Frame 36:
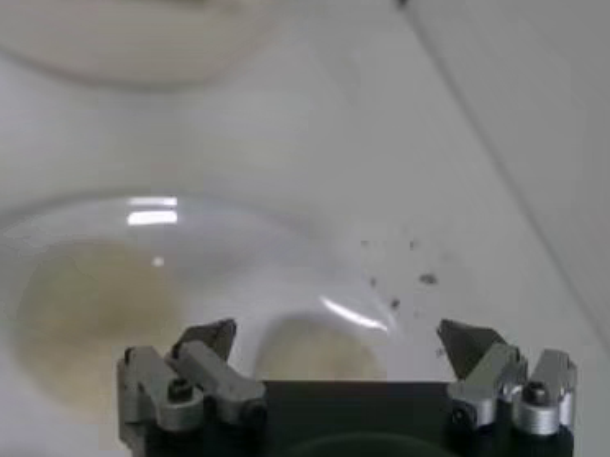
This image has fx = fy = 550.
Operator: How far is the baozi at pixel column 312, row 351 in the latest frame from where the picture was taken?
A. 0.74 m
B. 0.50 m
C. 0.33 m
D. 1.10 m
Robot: C
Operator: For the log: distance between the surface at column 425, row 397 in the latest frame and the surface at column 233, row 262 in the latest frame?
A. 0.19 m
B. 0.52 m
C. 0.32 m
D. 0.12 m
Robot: A
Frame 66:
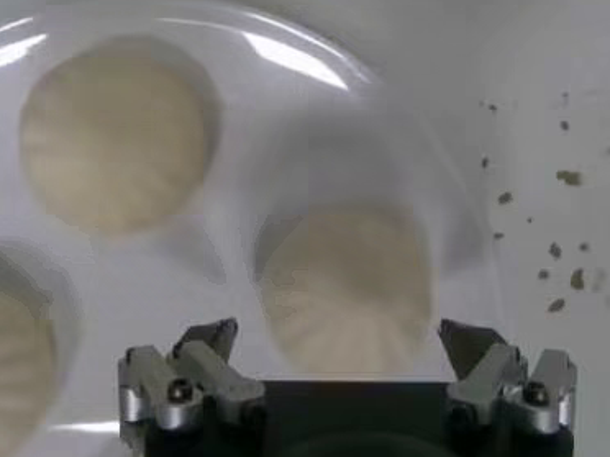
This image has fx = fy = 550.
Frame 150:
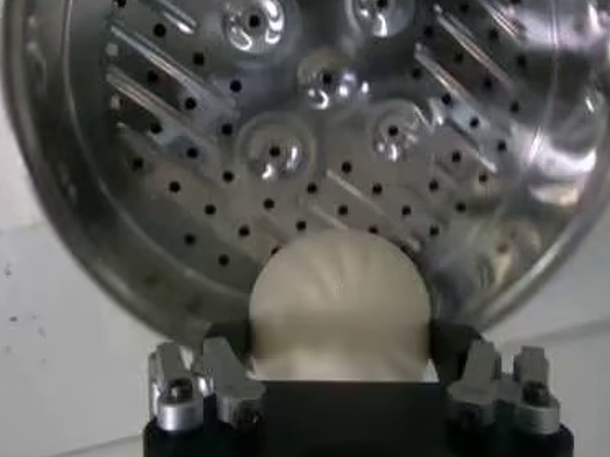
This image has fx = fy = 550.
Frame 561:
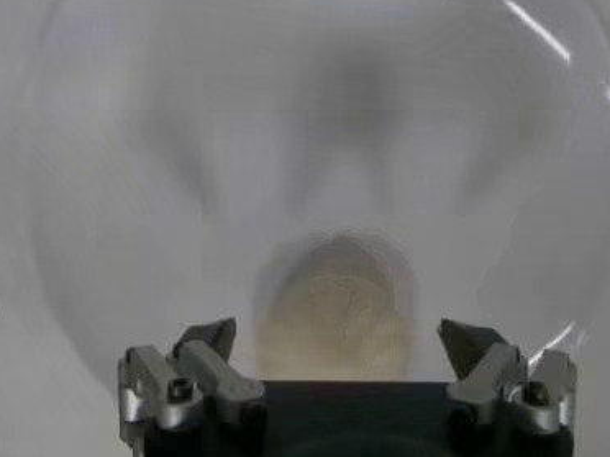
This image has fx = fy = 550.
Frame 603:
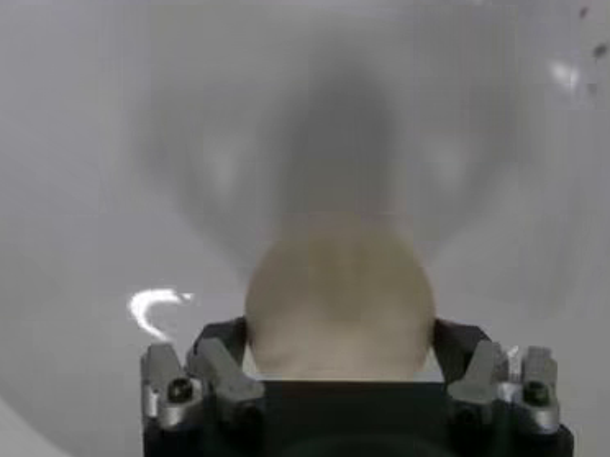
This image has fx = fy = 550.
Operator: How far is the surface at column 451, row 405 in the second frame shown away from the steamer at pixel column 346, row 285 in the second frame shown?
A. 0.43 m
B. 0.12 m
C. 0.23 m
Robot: B
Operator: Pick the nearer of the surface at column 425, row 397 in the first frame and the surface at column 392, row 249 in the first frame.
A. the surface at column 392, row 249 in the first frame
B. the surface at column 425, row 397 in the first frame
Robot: B
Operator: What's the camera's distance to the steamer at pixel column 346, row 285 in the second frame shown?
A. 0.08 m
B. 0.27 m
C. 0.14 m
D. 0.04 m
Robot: B
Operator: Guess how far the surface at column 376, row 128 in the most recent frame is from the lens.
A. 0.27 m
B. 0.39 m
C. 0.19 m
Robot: A
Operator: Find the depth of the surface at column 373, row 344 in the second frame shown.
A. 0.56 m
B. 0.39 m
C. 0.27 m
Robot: C
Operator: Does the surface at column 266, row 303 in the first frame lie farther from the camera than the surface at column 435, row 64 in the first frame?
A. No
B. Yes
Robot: A
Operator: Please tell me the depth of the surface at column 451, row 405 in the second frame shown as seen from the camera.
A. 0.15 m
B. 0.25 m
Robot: A
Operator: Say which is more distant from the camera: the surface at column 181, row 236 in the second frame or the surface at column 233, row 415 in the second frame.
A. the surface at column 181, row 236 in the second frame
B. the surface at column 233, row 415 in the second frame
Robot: A
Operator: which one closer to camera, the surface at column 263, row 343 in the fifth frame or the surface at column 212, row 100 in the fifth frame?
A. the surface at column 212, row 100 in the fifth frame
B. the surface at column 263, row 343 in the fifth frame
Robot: B
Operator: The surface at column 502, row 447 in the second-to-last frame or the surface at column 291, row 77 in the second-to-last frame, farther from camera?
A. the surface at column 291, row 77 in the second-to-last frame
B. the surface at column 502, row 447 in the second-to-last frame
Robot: A
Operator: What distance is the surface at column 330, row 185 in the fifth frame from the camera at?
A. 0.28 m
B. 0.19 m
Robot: A
